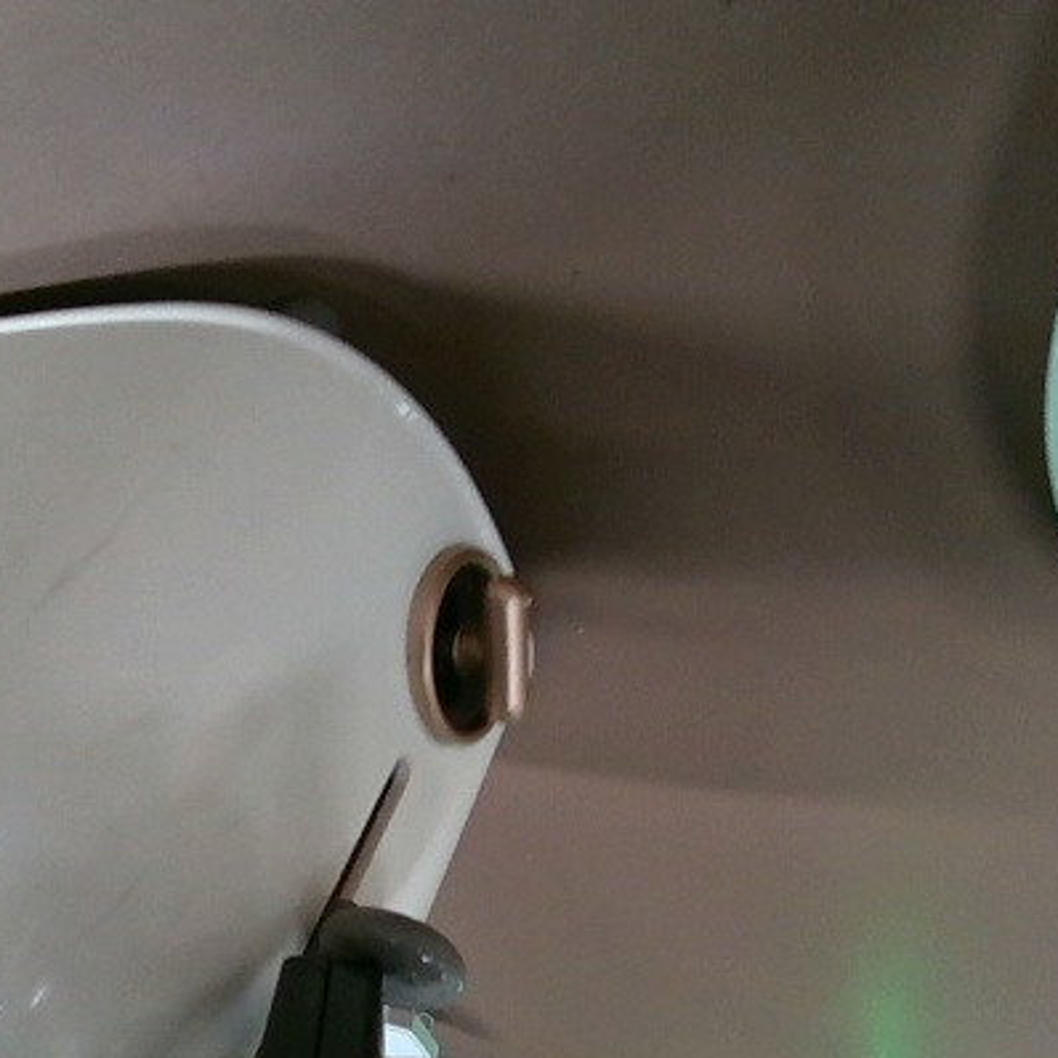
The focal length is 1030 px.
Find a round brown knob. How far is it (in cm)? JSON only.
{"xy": [477, 647], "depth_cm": 19.9}
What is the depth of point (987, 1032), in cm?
33.2
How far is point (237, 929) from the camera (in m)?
0.149
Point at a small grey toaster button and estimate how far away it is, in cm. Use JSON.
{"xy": [394, 966], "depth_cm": 15.4}
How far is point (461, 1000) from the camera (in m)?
0.510
